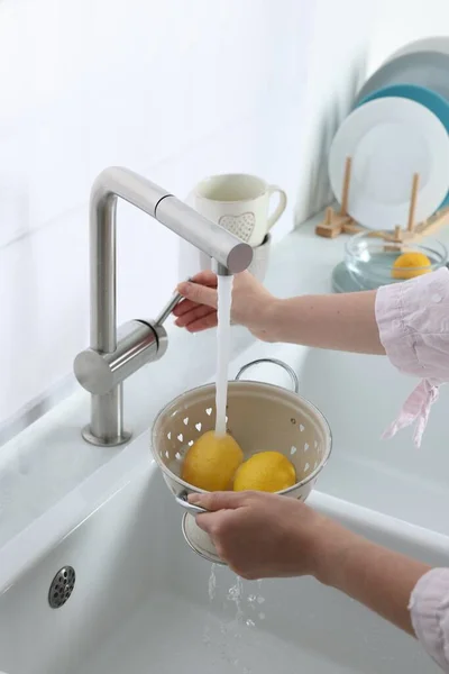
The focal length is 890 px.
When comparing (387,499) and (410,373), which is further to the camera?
(387,499)

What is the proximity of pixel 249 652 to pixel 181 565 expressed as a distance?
123 millimetres

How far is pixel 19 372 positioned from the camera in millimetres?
964

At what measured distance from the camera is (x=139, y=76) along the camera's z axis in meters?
1.03

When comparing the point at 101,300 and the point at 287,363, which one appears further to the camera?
the point at 287,363

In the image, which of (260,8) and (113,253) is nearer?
(113,253)

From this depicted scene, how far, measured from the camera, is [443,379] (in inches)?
34.9

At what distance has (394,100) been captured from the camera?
58.7 inches

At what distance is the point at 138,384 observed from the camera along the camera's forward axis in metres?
1.10

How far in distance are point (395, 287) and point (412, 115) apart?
70cm

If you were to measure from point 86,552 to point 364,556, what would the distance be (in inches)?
12.6

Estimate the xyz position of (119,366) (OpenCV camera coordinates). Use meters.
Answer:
(-0.11, 0.03, 0.91)

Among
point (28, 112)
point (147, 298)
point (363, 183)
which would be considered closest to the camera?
point (28, 112)

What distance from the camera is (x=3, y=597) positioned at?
762 millimetres

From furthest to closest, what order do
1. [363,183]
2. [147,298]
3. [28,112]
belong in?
[363,183] > [147,298] > [28,112]

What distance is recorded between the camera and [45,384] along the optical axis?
102 centimetres

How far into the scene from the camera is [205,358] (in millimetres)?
1161

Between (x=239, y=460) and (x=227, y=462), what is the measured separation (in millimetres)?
22

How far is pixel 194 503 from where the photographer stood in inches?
27.7

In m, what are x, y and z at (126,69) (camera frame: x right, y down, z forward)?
(-0.11, -0.30, 1.00)

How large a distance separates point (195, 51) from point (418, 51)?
0.62 m

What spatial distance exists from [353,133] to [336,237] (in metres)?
0.18

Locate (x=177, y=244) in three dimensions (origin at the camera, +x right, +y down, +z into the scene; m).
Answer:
(-0.06, -0.13, 1.21)
